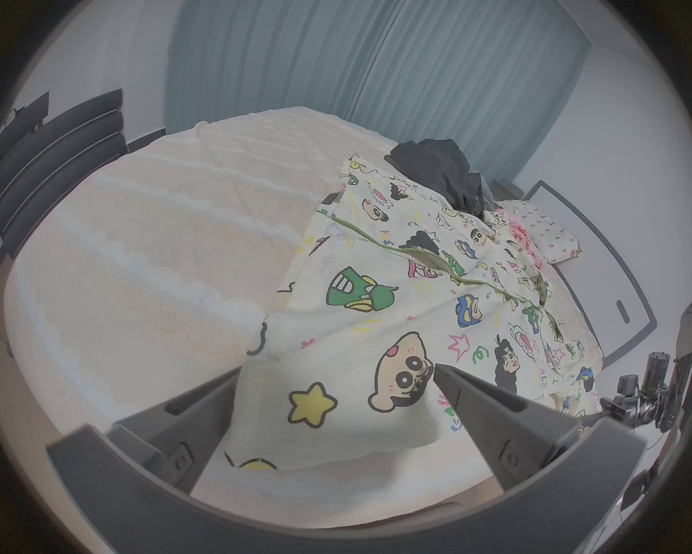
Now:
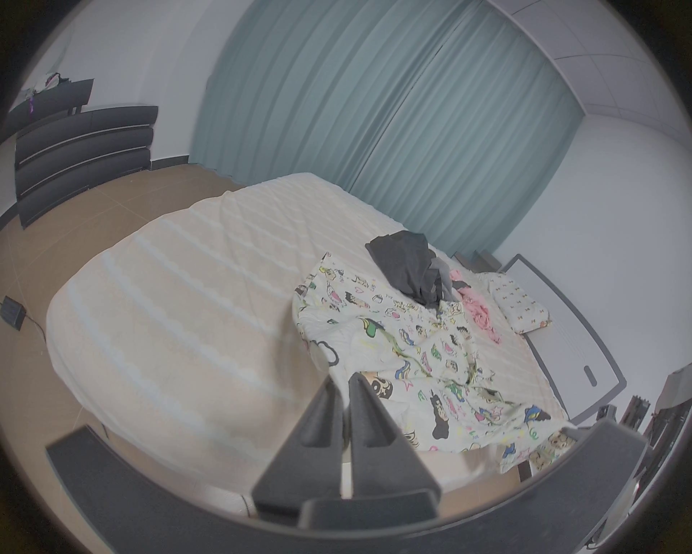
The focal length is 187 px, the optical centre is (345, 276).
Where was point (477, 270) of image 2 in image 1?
[499, 198]
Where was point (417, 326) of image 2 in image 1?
[474, 232]
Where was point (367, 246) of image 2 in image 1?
[386, 157]
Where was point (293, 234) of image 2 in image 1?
[296, 142]
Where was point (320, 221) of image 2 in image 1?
[325, 136]
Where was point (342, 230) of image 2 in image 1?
[354, 144]
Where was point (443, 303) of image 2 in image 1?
[488, 214]
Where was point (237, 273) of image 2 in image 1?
[221, 175]
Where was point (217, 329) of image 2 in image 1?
[184, 241]
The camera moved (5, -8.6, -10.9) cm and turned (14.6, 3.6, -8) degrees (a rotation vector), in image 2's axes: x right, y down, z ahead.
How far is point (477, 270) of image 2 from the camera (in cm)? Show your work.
Match in image 1: (499, 198)
Lens distortion: too large to triangulate
Estimated depth ≈ 160.0 cm
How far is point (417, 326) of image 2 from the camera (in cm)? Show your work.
Match in image 1: (474, 232)
Lens distortion: too large to triangulate
Estimated depth ≈ 44.5 cm
